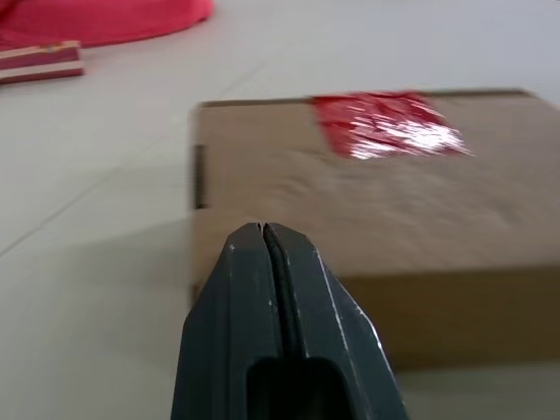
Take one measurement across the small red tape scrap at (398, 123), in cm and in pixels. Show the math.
Physical size ≈ 4.5 cm
Edges: (322, 127), (445, 121)
Size in the image = √((445 − 322)² + (127 − 121)²) = 123 px
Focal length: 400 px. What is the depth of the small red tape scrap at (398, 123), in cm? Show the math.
Depth = focal length × physical size ÷ size in the image = 400 × 4.5 ÷ 123 = 14.6 cm
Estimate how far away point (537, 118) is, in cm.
14.5
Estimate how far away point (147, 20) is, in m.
0.382
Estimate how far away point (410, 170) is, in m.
0.126
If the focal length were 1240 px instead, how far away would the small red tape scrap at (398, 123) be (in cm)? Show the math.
Depth = focal length × physical size ÷ size in the image = 1240 × 4.5 ÷ 123 = 45.4 cm
